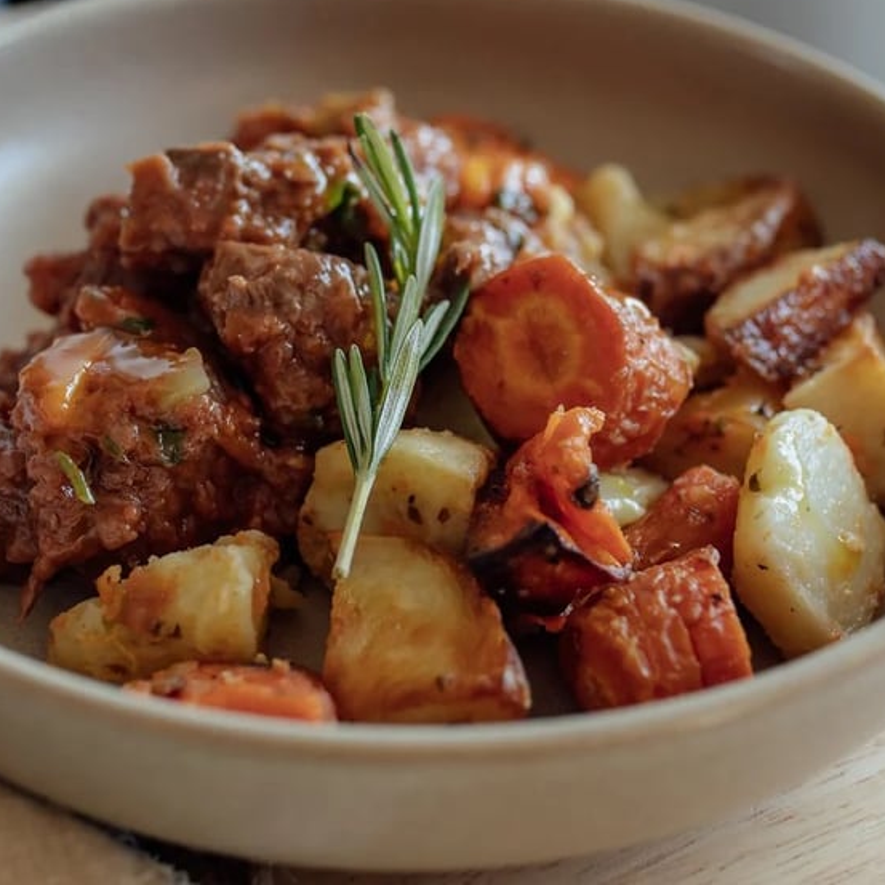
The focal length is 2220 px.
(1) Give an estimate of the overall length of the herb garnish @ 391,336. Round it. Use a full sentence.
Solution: The overall length of the herb garnish @ 391,336 works out to 3 inches.
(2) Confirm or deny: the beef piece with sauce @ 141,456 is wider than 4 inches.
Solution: No.
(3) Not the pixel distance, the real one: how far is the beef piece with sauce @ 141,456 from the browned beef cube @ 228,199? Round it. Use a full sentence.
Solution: The real-world distance between the beef piece with sauce @ 141,456 and the browned beef cube @ 228,199 is approximately 2 inches.
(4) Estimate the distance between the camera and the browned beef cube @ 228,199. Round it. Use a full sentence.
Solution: In this image, the depth of the browned beef cube @ 228,199 is roughly 15 inches.
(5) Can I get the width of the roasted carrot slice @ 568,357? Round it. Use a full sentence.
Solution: The real-world width of the roasted carrot slice @ 568,357 is close to 1 inch.
